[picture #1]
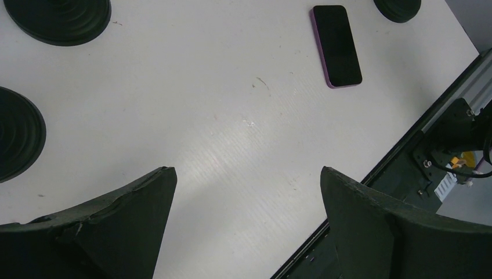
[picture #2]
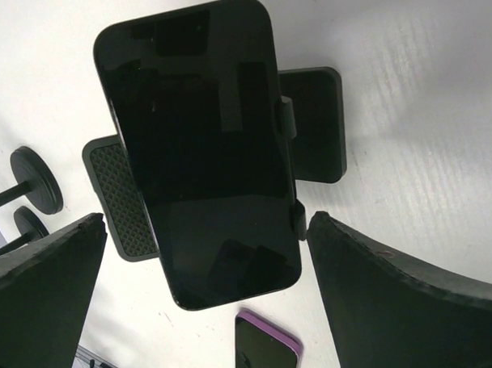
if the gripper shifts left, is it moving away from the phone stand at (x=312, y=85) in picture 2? Yes.
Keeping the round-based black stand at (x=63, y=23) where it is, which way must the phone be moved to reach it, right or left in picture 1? Left.
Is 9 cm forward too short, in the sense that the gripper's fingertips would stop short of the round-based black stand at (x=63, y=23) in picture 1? Yes.
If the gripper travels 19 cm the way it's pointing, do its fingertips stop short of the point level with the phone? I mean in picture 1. Yes.
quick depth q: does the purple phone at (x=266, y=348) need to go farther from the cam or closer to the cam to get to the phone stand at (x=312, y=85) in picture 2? Closer.
